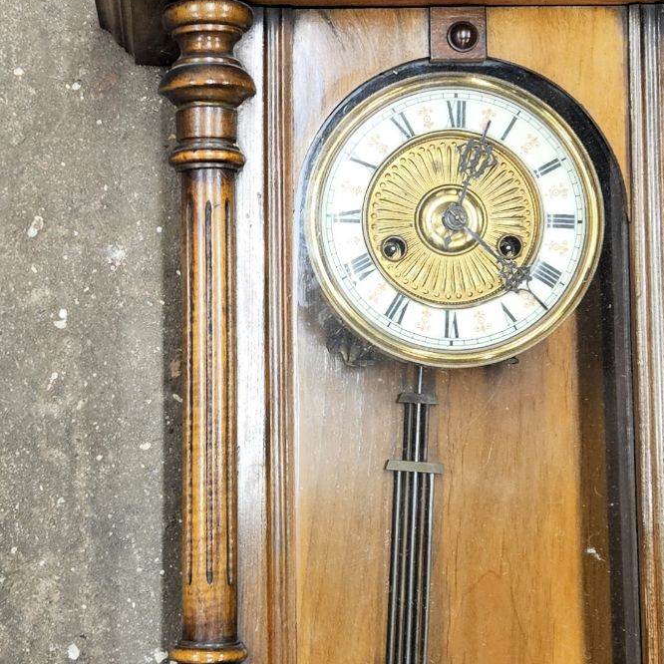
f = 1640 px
**Question:** How far does the camera sit from the brass bezel at (466, 351), in inches? Tell me briefly.
**Answer:** The camera is 35.0 inches from the brass bezel at (466, 351).

**Question:** If I'm looking through this camera, how far away is the spot at pixel (572, 297), in inches? Tell me briefly.
**Answer:** It's roughly 35.1 inches from the lens.

**Question:** Tell me the distance between the brass bezel at (466, 351) and the clock dial at (453, 215). (in inches) Tell me briefly.
**Answer:** About 2.9 inches apart.

